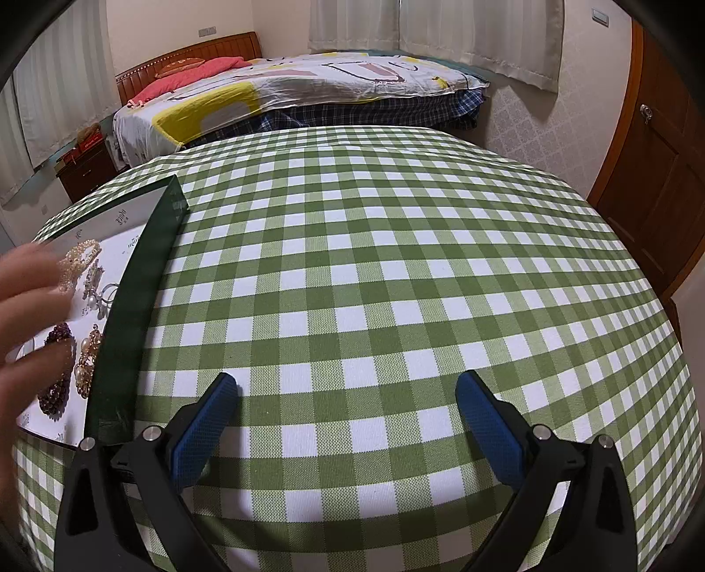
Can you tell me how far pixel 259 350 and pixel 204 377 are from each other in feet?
0.104

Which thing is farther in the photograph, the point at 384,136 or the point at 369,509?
the point at 384,136

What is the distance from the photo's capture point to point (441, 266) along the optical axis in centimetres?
15.4

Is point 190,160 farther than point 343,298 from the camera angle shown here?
Yes

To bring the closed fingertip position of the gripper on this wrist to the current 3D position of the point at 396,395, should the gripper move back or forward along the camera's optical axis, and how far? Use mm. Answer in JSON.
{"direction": "back", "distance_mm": 18}

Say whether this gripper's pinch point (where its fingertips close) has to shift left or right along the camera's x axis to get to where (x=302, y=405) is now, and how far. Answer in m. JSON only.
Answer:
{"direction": "left", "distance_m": 0.019}

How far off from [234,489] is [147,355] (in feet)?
0.292

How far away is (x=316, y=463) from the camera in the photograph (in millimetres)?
94

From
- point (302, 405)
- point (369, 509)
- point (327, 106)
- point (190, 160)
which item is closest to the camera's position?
point (369, 509)

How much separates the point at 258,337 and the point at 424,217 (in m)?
0.139

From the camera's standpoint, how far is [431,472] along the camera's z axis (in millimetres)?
90

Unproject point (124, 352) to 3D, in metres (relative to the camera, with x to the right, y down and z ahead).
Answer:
(-0.113, 0.026, 0.102)

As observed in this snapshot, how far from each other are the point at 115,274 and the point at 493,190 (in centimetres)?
34.2

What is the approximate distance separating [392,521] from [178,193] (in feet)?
0.845

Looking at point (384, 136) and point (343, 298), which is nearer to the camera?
point (343, 298)

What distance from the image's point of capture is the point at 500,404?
0.254 ft

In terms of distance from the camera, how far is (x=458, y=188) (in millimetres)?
212

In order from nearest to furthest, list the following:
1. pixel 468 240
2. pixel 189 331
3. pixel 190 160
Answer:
pixel 189 331
pixel 468 240
pixel 190 160

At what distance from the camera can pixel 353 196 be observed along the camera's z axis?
0.199 m

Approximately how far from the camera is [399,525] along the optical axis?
7.7 cm

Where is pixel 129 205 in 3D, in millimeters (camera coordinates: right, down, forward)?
(-199, -89, 179)

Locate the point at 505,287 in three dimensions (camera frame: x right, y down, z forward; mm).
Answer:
(99, -9, 145)

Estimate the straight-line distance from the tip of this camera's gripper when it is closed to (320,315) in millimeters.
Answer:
33

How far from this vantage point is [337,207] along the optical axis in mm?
191

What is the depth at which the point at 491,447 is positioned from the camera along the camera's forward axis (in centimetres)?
7.1

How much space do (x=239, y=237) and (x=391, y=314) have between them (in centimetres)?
11.6

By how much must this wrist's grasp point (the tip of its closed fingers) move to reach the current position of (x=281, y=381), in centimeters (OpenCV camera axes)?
(-2.9, -0.1, -1.4)
